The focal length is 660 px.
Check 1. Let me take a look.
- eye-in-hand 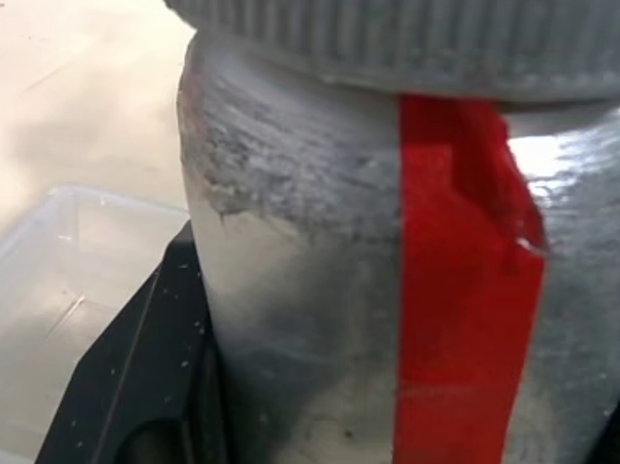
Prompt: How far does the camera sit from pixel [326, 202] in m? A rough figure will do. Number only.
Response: 0.05

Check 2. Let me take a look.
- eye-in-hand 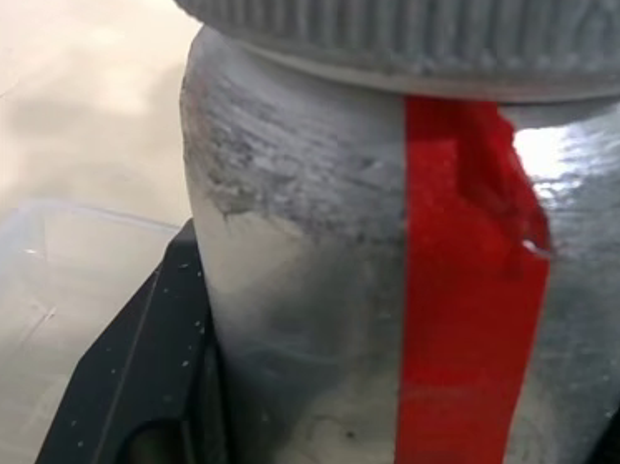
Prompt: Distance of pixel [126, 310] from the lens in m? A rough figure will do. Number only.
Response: 0.07

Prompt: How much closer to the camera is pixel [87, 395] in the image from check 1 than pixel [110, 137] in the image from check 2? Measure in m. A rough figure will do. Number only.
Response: 0.29

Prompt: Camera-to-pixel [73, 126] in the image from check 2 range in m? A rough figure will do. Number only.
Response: 0.36

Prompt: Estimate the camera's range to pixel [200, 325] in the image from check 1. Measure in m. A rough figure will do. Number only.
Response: 0.07

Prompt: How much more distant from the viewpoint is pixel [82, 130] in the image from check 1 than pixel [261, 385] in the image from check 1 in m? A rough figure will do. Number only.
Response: 0.27

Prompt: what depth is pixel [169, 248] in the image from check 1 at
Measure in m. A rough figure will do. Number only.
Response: 0.08

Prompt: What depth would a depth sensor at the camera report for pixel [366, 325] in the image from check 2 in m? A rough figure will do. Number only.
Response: 0.06

